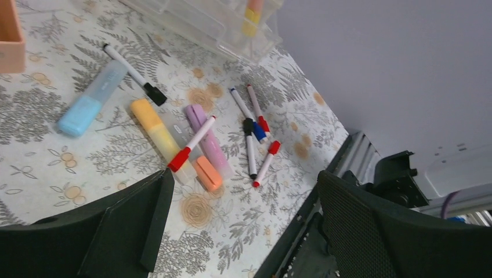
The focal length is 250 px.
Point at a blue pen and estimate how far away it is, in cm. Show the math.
Position in the image: (74, 123)
Edge pixels: (84, 91), (102, 106)
Apparent span = sqrt((102 - 84)^2 + (106 - 91)^2) = 23 px
Physical span ≈ 2.4 cm
Depth = focal length * physical span / apparent span = 250 * 2.4 / 23 = 26.1 cm
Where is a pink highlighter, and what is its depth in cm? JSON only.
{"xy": [195, 113], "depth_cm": 34.8}
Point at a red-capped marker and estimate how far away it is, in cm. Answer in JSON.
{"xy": [274, 149], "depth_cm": 42.6}
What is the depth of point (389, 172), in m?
0.39
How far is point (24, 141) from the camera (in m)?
0.23
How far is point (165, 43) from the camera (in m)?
0.40
